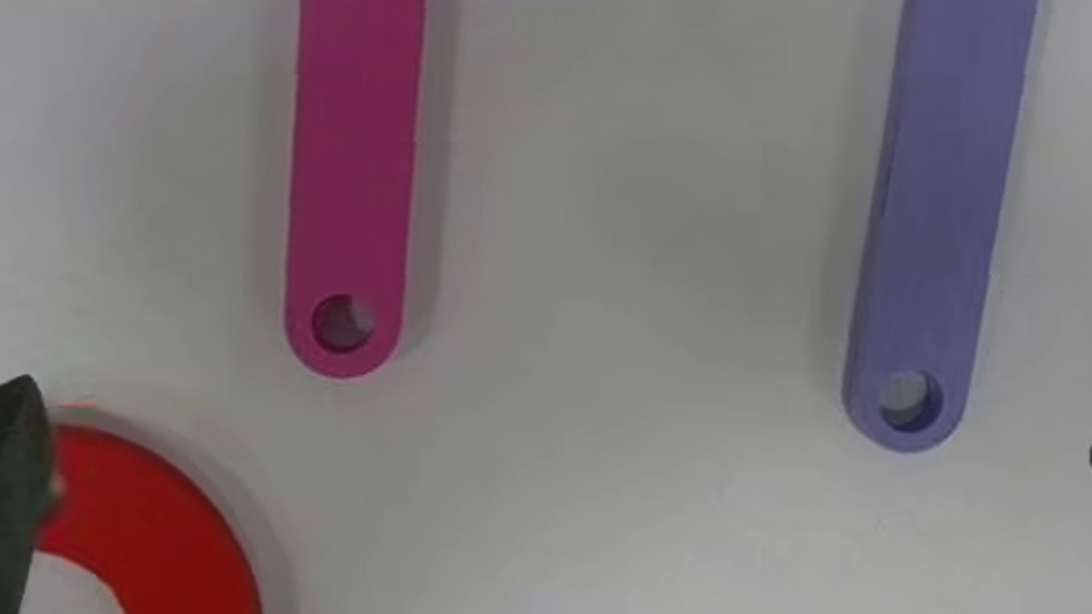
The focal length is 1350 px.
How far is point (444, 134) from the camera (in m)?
0.207
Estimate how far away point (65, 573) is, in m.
0.220
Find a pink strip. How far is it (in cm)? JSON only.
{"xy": [360, 92], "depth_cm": 19.7}
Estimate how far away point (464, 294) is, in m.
0.212
